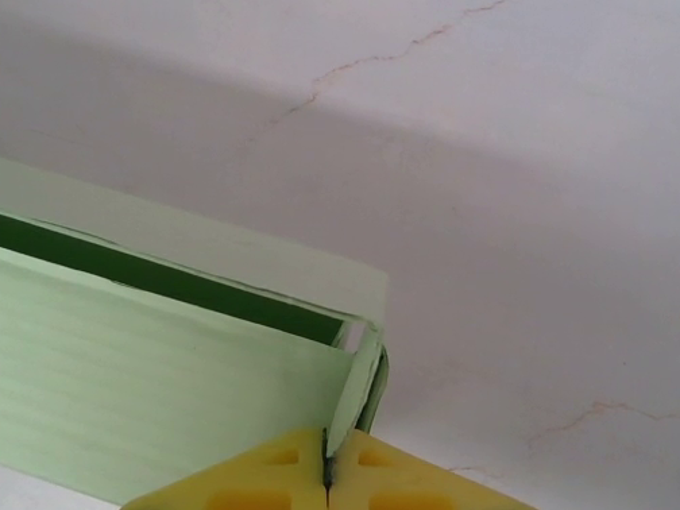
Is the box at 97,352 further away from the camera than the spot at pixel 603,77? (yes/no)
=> No
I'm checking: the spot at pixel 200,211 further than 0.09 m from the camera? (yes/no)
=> Yes
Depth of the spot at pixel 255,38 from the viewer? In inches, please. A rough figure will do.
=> 9 in
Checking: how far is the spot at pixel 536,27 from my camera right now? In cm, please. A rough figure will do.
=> 24 cm
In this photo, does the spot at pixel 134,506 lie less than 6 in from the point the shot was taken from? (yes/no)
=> Yes
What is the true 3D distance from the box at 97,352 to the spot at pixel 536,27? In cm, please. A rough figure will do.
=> 22 cm
